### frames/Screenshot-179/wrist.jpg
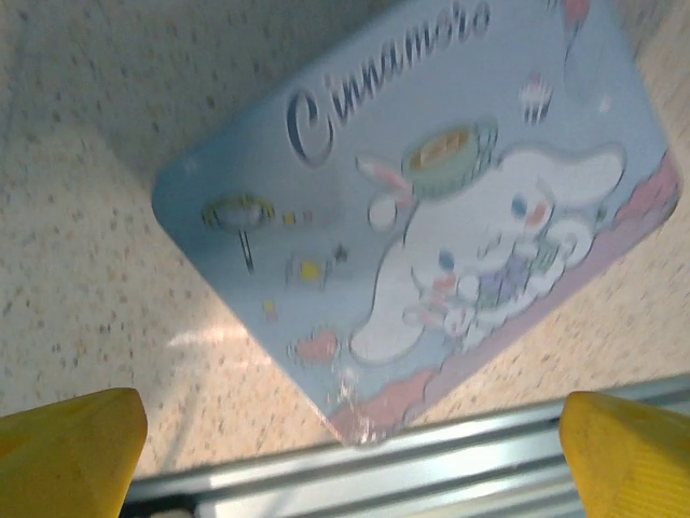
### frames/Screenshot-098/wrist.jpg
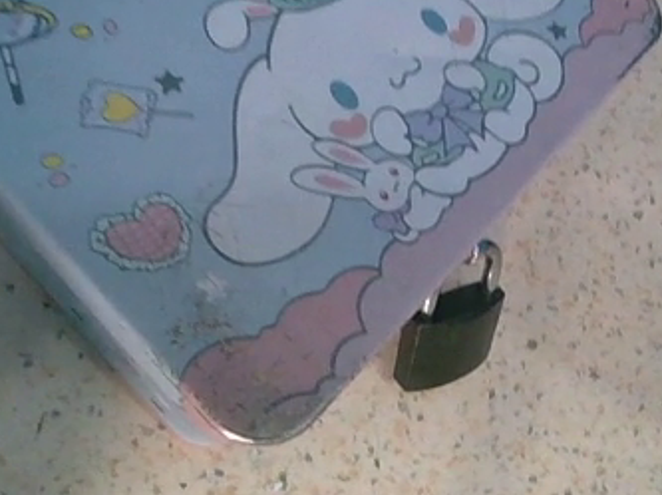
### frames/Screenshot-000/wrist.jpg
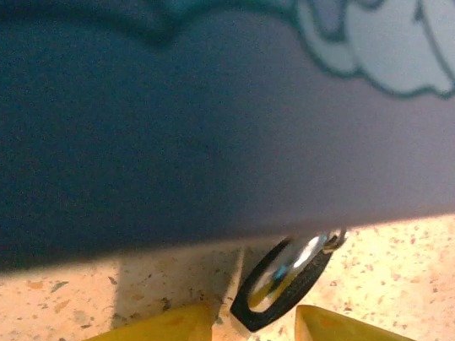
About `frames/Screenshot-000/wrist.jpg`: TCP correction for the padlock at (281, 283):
right 0.8 cm and up 1.6 cm
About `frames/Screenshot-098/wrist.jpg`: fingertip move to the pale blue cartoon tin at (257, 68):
left 2.1 cm, up 1.2 cm and forward 9.9 cm
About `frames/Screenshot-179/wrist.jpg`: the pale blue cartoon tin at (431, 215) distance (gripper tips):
8.1 cm
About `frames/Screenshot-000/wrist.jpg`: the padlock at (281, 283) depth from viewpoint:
8.4 cm
